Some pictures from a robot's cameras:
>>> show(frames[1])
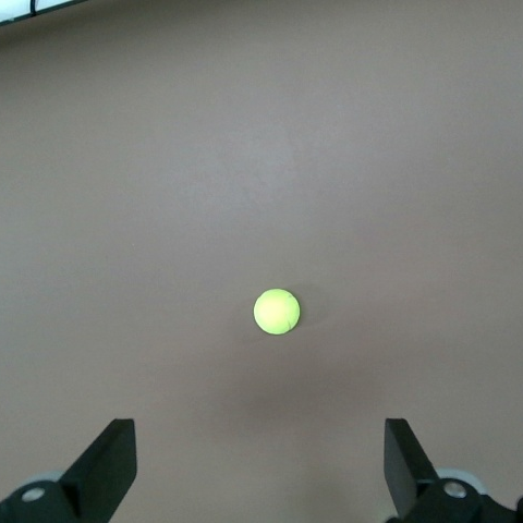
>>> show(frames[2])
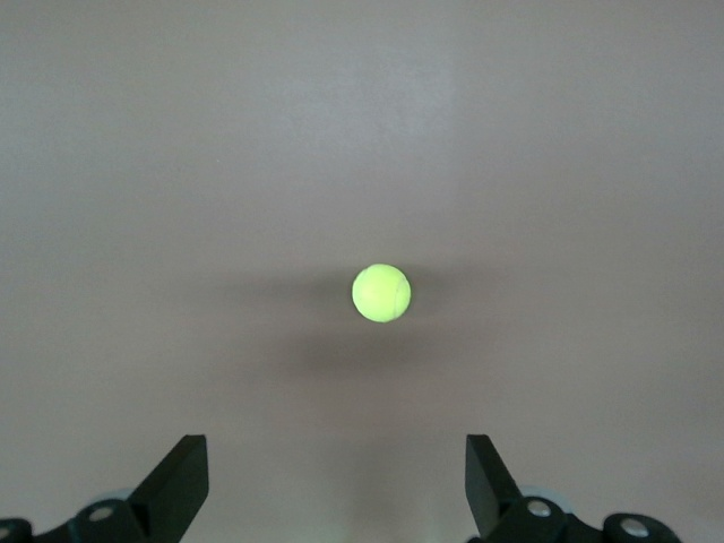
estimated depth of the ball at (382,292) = 48 cm.
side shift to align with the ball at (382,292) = 3 cm to the right.
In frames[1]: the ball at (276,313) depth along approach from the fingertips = 43 cm.
